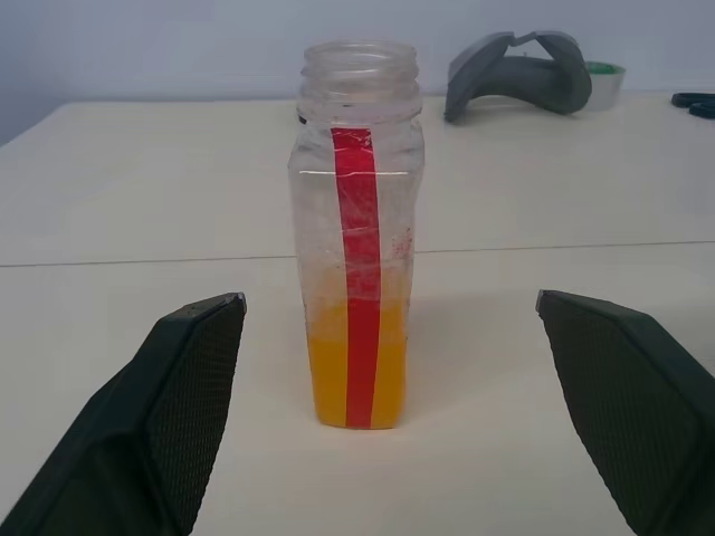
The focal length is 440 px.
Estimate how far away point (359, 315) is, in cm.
16.7
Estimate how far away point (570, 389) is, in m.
0.088
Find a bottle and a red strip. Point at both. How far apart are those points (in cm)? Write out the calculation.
Bottle: pixel (355, 166), depth: about 13.4 cm
Red strip: pixel (353, 142), depth: about 13.4 cm
Difference across the image: about 0.7 cm
Depth difference = 13.4 - 13.4 = 0.0 cm
Straight-line distance = sqrt(difference across the image^2 + depth difference^2) = sqrt(0.7^2 + 0.0^2) = 0.7 cm
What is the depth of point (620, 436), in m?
0.072
